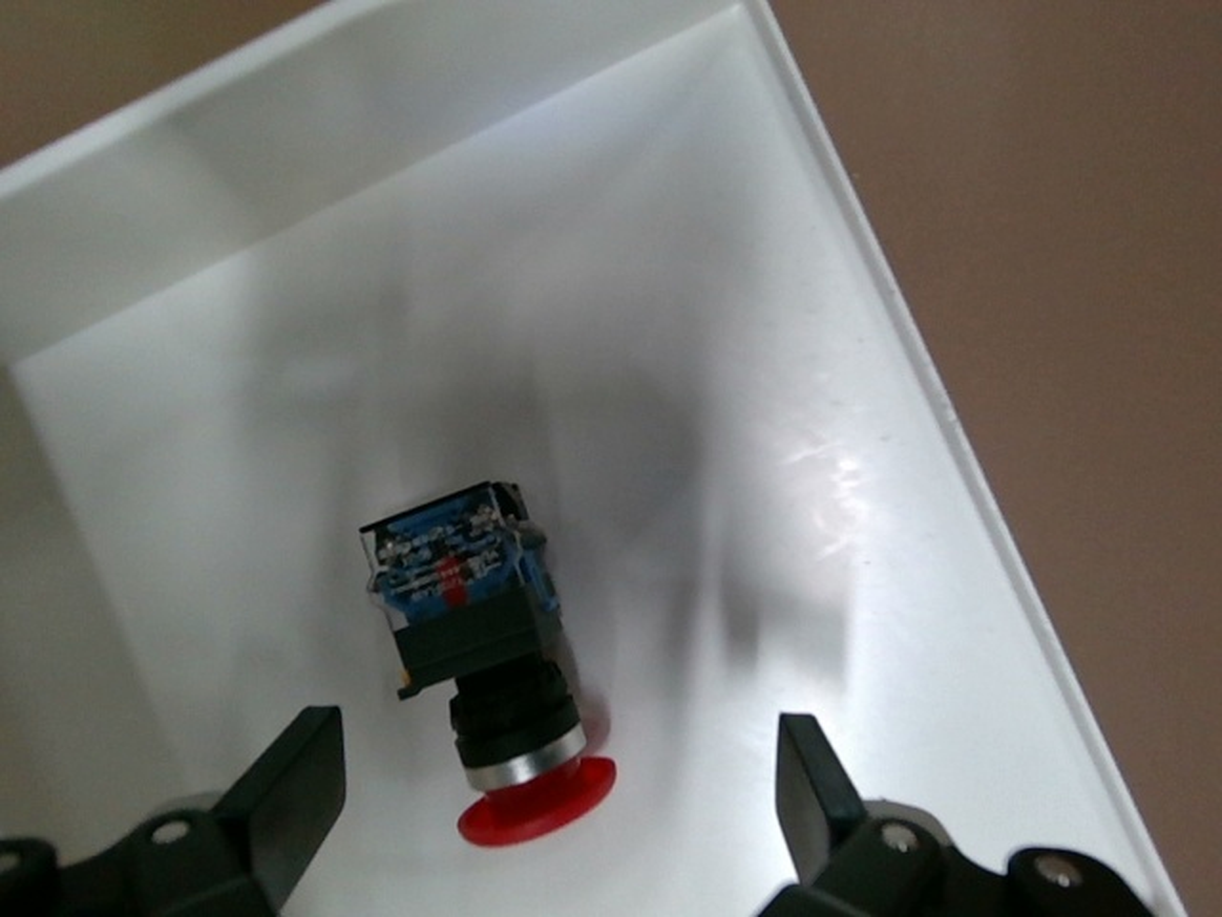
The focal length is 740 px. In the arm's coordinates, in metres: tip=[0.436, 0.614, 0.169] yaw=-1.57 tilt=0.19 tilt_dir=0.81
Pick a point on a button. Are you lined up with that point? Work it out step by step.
Button: pixel (476, 661)
Going straight down, the gripper lands at: (568, 727)
Offset right in the image: about -0.020 m
Offset up in the image: about 0.015 m
Image right, in the arm's axes = (cos(yaw), sin(yaw)) = (cos(-1.57), sin(-1.57)) = (0.001, -1.000)
Image up, in the arm's axes = (-sin(yaw), cos(yaw)) = (1.000, 0.001)
Move = offset right * image right + offset up * image up = -0.020 * (0.001, -1.000) + 0.015 * (1.000, 0.001) = (0.015, 0.020) m
Target = tip + move = (0.436, 0.614) + (0.015, 0.020) = (0.451, 0.634) m
Distance to move = sqrt(0.015^2 + 0.020^2) = 0.025 m
Lined up (within 0.02 m)? 0.025 >= 0.02, so no
